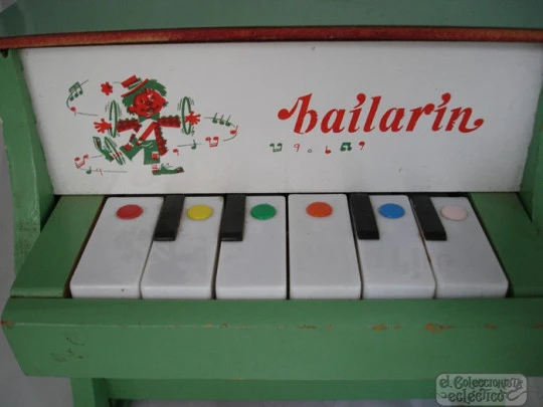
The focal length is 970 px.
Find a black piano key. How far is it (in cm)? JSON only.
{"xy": [169, 218], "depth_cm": 34.6}
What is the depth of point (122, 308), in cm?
32.0
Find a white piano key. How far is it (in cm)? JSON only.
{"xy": [255, 256], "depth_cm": 33.0}
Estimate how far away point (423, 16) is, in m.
0.334
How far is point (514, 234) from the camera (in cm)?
33.9
